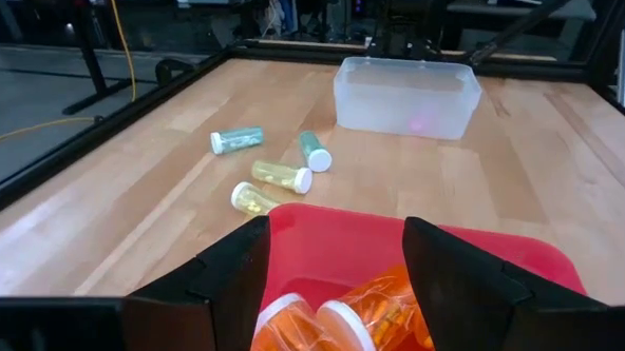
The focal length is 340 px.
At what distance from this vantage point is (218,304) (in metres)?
0.07

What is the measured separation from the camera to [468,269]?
7.0cm

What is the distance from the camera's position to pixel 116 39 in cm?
310.2

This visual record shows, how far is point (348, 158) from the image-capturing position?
0.41 metres

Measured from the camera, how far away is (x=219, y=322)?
2.58 inches

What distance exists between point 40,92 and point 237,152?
3146 mm

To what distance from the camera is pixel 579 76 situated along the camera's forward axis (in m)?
0.64

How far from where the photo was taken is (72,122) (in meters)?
2.23

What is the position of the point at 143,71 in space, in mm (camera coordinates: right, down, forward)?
(-1500, -924, 2982)

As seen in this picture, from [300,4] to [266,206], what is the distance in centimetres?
234.8

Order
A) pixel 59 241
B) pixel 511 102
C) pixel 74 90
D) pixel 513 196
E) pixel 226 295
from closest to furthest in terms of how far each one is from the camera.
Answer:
pixel 226 295
pixel 59 241
pixel 513 196
pixel 511 102
pixel 74 90

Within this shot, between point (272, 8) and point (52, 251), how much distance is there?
7.388 feet

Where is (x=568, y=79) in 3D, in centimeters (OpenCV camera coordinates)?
(48.1, -18.1, 64.6)

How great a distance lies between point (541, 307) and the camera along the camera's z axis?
5.6 cm

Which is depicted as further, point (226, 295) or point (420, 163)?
point (420, 163)

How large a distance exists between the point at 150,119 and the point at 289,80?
0.26 m

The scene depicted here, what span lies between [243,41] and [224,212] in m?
0.59

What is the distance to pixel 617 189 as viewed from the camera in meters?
0.37

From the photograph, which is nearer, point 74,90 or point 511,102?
point 511,102

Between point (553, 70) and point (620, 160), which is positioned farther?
point (553, 70)

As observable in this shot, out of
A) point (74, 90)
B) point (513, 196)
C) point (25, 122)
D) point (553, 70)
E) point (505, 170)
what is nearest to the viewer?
point (513, 196)

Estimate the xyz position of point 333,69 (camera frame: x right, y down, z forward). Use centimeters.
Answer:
(4.2, -21.7, 69.9)

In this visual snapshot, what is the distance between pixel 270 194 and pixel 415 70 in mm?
315
